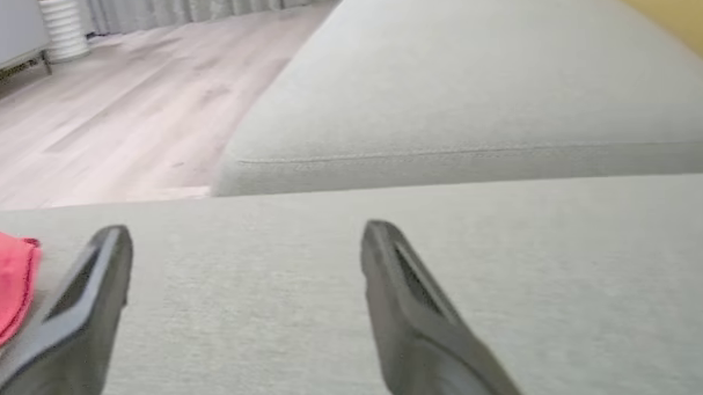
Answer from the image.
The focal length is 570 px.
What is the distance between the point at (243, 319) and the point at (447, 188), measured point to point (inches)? Close to 7.7 inches.
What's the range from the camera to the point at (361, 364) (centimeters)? Roughly 25.8 centimeters from the viewpoint.
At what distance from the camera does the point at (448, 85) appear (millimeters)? It's roughly 662 millimeters from the lens.
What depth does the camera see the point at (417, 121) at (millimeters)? Roughly 617 millimeters.
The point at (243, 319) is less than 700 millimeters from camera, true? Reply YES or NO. YES
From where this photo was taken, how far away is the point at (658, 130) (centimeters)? That's 56.6 centimeters.
